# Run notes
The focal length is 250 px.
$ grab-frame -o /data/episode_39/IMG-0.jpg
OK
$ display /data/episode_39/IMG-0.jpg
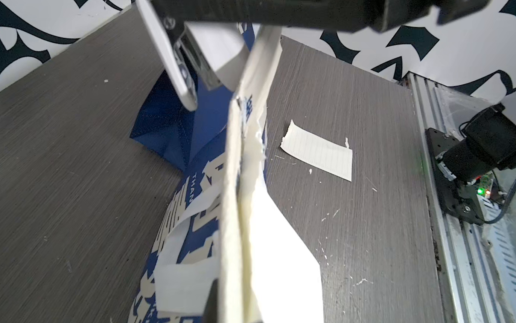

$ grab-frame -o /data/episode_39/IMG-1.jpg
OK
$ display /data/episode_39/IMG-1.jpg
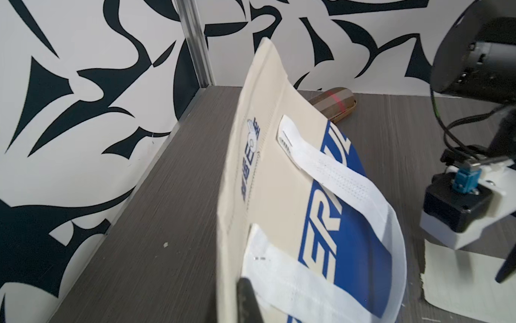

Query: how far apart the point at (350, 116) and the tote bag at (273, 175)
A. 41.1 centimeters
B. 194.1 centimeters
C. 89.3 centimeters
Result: A
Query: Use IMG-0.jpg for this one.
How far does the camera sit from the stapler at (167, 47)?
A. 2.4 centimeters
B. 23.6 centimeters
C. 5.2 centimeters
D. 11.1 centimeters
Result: D
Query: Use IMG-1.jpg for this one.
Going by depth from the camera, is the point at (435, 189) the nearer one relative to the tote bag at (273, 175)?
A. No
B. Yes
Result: A
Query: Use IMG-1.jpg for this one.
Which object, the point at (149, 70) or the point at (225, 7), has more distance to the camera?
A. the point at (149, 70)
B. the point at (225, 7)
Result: B
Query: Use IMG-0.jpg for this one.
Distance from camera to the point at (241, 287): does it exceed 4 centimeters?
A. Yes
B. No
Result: A
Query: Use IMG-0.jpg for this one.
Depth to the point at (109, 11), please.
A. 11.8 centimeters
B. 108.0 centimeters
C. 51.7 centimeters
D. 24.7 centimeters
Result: C
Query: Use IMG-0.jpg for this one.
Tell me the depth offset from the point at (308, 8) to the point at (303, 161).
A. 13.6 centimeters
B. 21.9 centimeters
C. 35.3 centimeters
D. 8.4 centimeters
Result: C
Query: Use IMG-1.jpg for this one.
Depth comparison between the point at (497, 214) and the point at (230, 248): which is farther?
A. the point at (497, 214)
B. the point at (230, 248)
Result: A
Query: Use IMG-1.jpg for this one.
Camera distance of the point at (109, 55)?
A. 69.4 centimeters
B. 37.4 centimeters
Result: B
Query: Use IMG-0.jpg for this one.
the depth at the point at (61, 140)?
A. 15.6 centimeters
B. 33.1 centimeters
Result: B
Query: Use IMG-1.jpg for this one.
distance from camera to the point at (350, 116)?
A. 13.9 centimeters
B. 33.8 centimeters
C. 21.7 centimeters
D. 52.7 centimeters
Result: D
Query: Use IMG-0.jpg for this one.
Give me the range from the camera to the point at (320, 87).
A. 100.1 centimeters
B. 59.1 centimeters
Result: B
